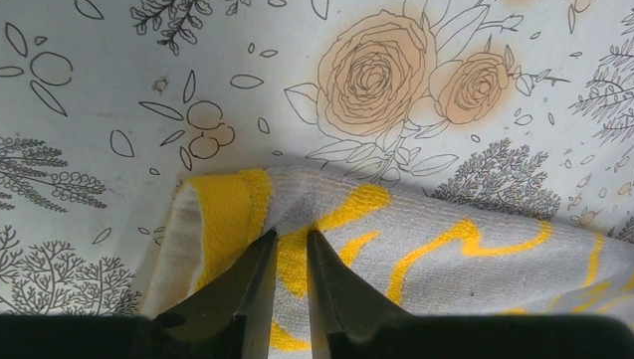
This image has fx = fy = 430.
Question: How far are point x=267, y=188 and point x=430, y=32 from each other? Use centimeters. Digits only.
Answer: 6.7

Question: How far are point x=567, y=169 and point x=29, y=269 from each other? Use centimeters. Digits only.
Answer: 21.8

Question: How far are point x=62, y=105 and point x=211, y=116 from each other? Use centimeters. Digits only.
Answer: 3.6

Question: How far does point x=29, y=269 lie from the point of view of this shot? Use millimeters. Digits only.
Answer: 120

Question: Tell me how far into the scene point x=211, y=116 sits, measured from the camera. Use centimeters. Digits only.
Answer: 11.5

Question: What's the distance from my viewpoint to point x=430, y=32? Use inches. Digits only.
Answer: 5.0

